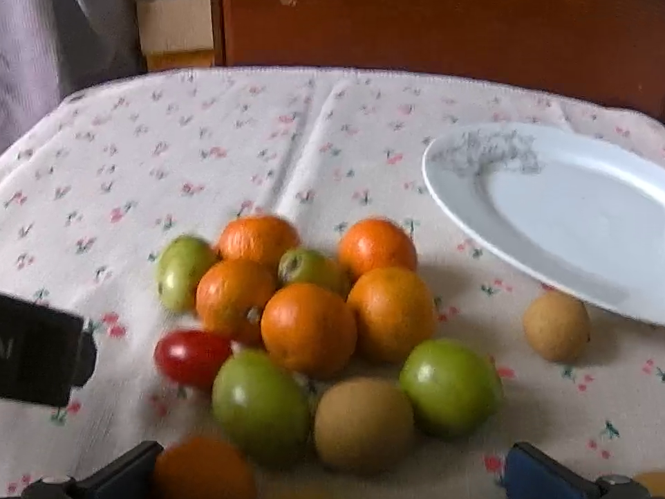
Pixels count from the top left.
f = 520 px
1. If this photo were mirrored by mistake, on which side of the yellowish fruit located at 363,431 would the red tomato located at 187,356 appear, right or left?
right
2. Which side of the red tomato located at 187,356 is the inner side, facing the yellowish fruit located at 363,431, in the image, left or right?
right
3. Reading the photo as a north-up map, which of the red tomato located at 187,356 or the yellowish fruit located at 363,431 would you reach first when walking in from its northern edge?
the red tomato
